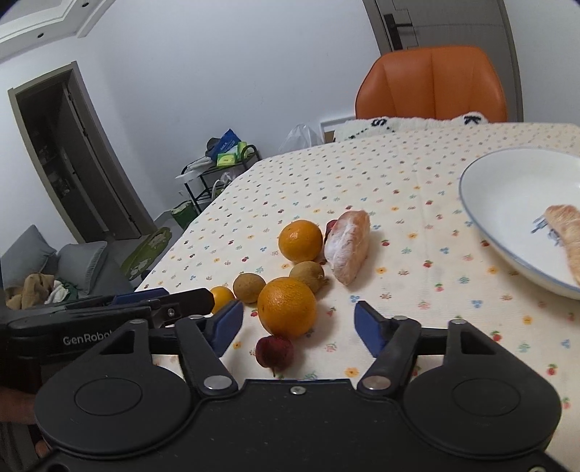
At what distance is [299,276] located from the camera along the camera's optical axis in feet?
0.658

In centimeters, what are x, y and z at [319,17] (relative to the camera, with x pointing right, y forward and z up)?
(12.3, 122.7, 134.0)

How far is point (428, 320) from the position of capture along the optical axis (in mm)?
156

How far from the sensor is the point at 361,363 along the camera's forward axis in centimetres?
15.0

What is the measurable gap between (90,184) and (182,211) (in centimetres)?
145.8

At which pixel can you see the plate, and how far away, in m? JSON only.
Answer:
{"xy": [507, 204], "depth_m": 0.199}

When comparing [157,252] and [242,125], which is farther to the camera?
[157,252]

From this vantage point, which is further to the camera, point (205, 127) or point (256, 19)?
point (205, 127)

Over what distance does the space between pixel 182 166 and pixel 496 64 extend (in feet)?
8.474

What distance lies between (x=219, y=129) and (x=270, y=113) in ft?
1.475

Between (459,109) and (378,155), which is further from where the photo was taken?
(459,109)

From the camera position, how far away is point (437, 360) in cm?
12.4

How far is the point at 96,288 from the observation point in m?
1.177

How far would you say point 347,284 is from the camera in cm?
20.1

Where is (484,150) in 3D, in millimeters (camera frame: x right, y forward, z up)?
(268, 309, 129)

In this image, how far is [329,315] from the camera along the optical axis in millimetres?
189

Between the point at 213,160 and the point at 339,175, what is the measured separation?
5.587 feet

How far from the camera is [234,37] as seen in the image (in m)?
1.421
